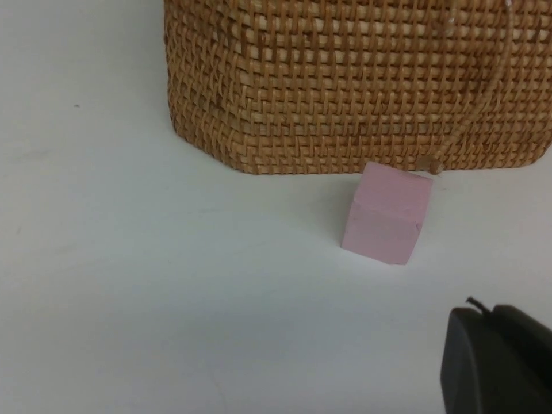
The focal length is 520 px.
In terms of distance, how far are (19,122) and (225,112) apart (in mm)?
134

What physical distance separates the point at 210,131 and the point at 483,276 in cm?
16.7

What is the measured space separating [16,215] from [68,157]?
0.049m

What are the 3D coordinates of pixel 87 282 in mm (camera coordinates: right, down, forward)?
(-87, 35, 242)

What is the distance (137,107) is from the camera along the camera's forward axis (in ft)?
1.117

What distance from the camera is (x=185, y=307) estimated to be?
0.777 feet

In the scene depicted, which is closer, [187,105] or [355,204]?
[355,204]

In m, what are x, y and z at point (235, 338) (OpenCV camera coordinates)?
(-0.018, 0.058, 0.228)

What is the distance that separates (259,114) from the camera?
272mm

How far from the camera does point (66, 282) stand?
0.789ft

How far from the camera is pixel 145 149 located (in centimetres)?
31.2

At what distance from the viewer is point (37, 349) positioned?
0.216m

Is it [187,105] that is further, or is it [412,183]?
[187,105]

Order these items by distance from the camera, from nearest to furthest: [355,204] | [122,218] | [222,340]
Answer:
[222,340]
[355,204]
[122,218]

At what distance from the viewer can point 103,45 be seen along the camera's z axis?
389 mm

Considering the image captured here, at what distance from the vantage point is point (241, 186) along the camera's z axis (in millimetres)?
297

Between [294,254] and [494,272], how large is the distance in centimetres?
10.5

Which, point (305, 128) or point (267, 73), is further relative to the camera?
point (305, 128)

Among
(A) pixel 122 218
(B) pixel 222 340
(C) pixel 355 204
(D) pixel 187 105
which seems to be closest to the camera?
(B) pixel 222 340

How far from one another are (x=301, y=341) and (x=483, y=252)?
117 millimetres

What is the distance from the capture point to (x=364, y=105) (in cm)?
27.5

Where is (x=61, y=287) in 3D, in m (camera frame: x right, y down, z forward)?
(-0.098, 0.037, 0.239)

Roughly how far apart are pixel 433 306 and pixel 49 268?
0.602 ft
